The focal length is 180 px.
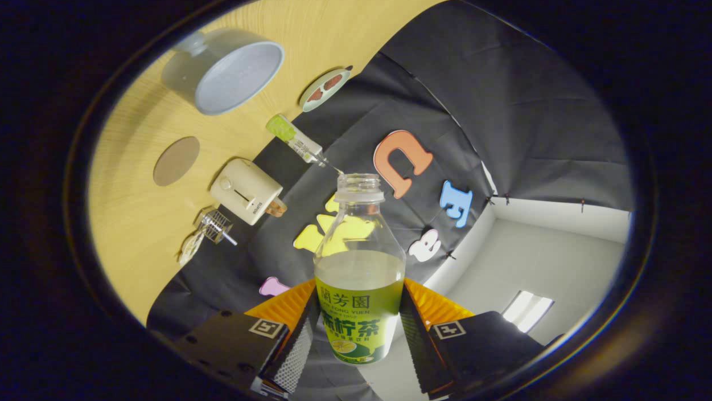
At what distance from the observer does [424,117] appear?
0.783 meters

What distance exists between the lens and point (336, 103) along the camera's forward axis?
64.7 cm

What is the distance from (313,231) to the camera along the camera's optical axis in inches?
30.64

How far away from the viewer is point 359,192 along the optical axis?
10.9 cm

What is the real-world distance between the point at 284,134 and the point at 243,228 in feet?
1.673

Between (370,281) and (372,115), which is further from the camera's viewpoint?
(372,115)

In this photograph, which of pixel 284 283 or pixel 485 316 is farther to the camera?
pixel 284 283

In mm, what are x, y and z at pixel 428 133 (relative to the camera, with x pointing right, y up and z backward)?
(366, 394, -823)

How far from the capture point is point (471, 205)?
111.5 cm

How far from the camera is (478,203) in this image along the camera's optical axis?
44.61 inches

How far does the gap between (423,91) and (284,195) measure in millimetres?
877

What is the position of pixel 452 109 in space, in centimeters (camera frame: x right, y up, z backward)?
(50.5, 56.3, -75.4)

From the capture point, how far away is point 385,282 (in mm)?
95

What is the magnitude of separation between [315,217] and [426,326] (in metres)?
0.740

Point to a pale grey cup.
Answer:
[224, 70]

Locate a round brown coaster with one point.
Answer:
(176, 160)

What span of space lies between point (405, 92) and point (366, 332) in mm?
955

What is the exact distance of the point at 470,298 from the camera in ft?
3.297

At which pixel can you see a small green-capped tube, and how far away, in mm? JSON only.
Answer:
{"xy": [298, 142], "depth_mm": 450}

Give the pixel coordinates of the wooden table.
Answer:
[135,185]

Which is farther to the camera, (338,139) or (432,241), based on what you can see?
(432,241)
